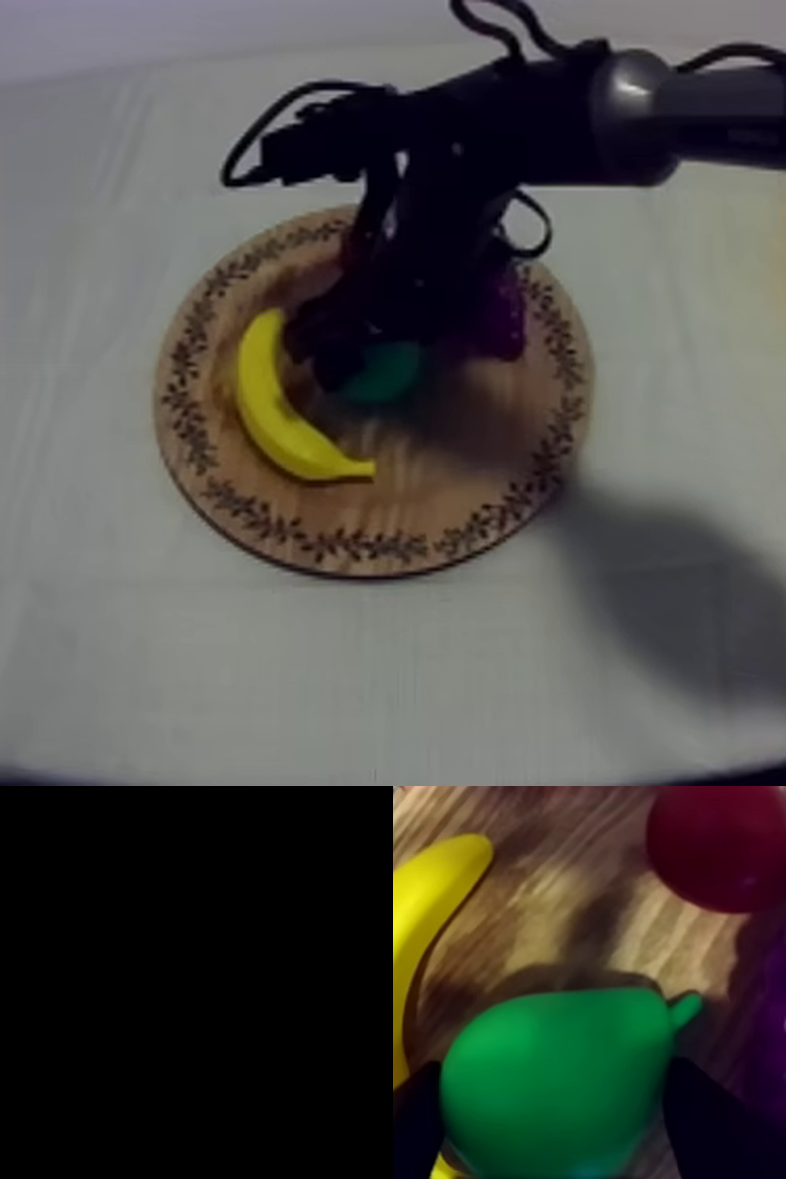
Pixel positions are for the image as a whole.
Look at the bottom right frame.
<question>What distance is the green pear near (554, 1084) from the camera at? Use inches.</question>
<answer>4.0</answer>
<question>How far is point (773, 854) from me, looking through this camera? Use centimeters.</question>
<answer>10.0</answer>
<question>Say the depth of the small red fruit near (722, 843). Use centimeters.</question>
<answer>10.2</answer>
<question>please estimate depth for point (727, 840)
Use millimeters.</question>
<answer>101</answer>
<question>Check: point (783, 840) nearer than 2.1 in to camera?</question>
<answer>no</answer>
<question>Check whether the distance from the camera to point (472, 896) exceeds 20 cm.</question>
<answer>no</answer>
